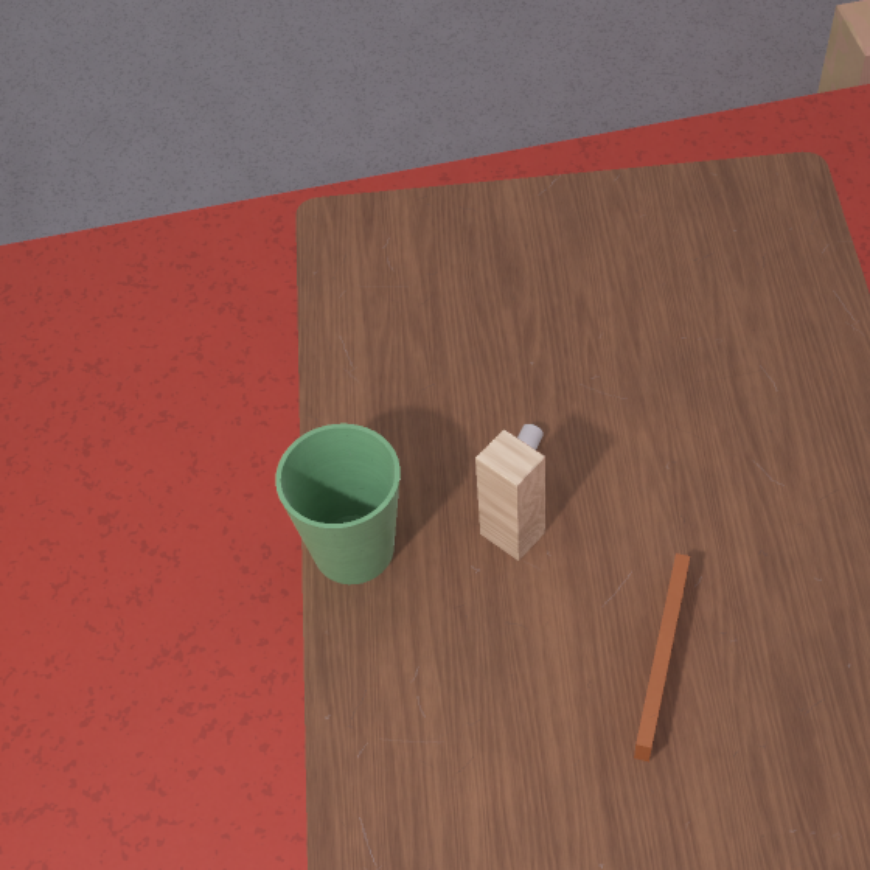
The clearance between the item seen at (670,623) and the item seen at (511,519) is 83 millimeters.
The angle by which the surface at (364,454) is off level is 82°.
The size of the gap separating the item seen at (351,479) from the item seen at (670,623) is 167 millimeters.
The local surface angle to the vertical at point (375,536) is 7°.
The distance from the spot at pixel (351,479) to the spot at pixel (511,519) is 105 millimeters.
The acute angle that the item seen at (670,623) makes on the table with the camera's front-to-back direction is 21°.
